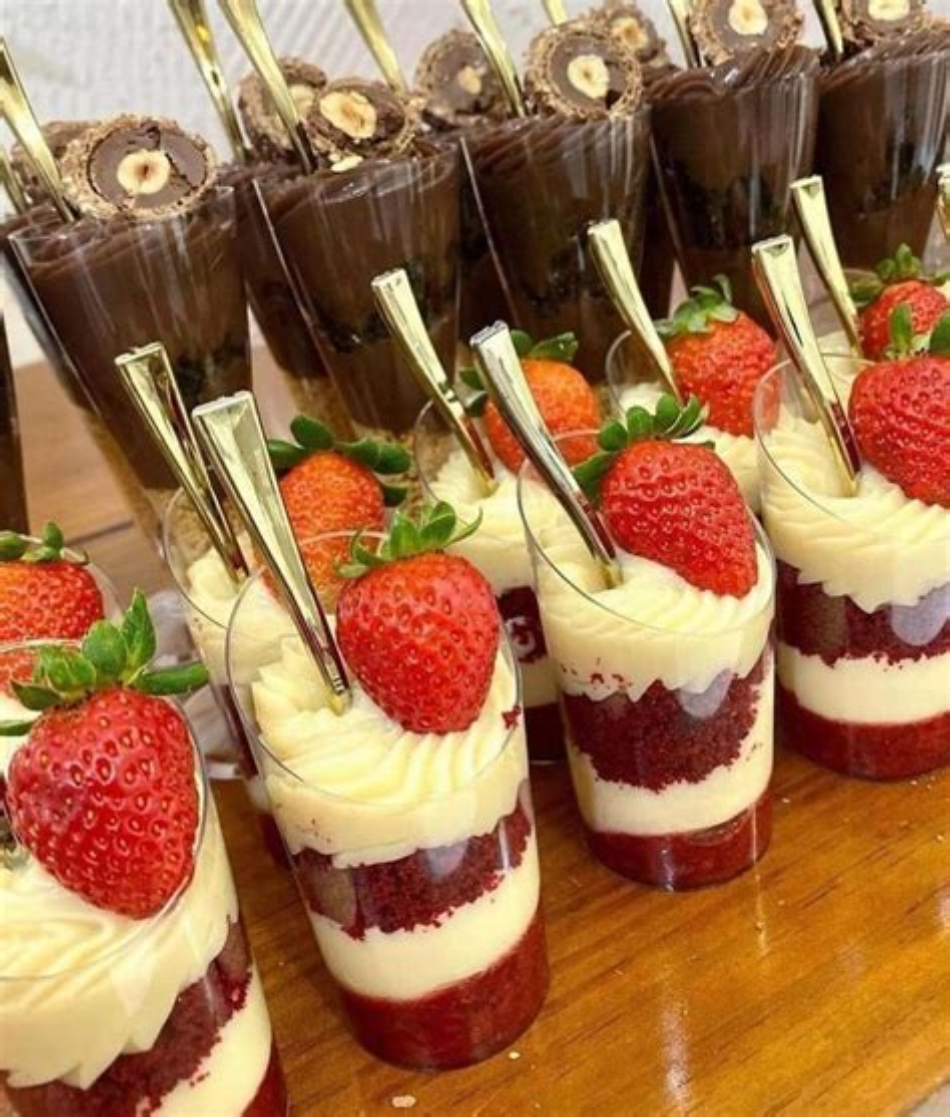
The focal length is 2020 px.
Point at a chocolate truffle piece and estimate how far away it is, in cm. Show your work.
Position in the image: (139, 169)
Edge pixels: (63, 169), (215, 167)
Size in the image = √((215 - 63)² + (169 - 167)²) = 152 px
Physical size ≈ 3.1 cm
Depth = focal length × physical size / size in the image = 2020 × 3.1 / 152 = 41.2 cm
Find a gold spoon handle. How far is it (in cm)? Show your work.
Position in the image: (269, 524)
Edge pixels: (217, 400), (345, 708)
Size in the image = √((345 - 217)² + (708 - 400)²) = 334 px
Physical size ≈ 5.4 cm
Depth = focal length × physical size / size in the image = 2020 × 5.4 / 334 = 32.7 cm
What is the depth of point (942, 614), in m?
0.385
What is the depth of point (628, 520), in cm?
35.6
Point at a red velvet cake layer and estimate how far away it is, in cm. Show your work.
Position in the image: (413, 879)
Edge pixels: (309, 905), (524, 851)
Size in the image = √((524 - 309)² + (905 - 851)²) = 222 px
Physical size ≈ 3.6 cm
Depth = focal length × physical size / size in the image = 2020 × 3.6 / 222 = 32.8 cm
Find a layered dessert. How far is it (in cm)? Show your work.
Position in the image: (407, 811)
Edge pixels: (367, 542), (455, 1063)
Size in the image = √((455 - 367)² + (1063 - 542)²) = 528 px
Physical size ≈ 8.6 cm
Depth = focal length × physical size / size in the image = 2020 × 8.6 / 528 = 32.9 cm
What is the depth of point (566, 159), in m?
0.442
